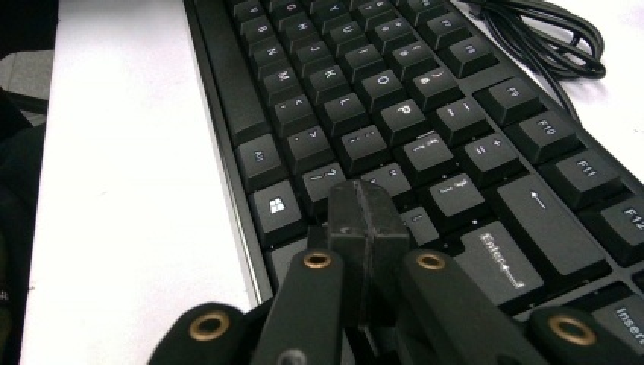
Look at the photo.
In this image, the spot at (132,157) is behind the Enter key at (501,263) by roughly 64 mm.
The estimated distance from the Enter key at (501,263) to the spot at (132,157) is 164 mm.
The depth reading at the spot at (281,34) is 170 mm.
